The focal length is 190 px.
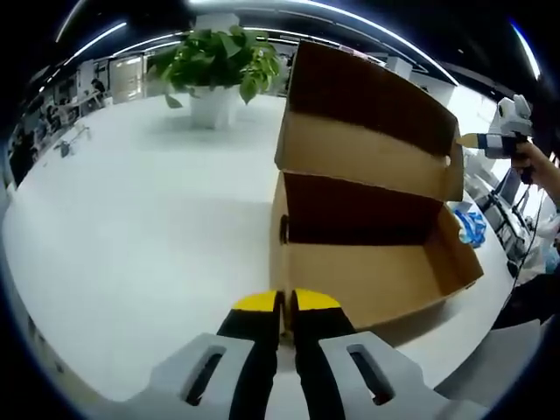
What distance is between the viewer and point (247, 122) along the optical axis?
1.698ft

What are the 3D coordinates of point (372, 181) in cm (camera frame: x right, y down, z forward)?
(11.7, -3.7, 23.3)

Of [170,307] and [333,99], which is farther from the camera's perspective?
[333,99]

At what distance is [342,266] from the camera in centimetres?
21.1

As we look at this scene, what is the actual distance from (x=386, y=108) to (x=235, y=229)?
268mm

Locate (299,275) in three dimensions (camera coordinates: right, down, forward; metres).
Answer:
(0.014, 0.074, 0.196)

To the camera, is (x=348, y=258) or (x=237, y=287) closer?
(x=237, y=287)

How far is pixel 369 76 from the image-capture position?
17.9 centimetres

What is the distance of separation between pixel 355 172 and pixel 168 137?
0.456 metres

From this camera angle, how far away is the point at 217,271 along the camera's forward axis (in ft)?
0.627

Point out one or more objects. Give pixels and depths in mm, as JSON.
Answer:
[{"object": "brown cardboard shoe box", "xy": [376, 271], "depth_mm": 210}, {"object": "potted green plant", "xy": [219, 62], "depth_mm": 288}, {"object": "round white table", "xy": [149, 227], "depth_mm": 207}]

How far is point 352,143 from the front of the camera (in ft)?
0.713

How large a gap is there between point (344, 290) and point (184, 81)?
1.695 feet

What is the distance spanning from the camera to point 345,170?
0.741 ft

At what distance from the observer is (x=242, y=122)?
518 mm

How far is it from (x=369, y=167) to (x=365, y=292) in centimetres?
16.1

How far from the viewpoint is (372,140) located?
0.722 ft

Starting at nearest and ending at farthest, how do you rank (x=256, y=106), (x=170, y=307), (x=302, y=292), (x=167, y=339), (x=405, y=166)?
(x=302, y=292) < (x=167, y=339) < (x=170, y=307) < (x=405, y=166) < (x=256, y=106)
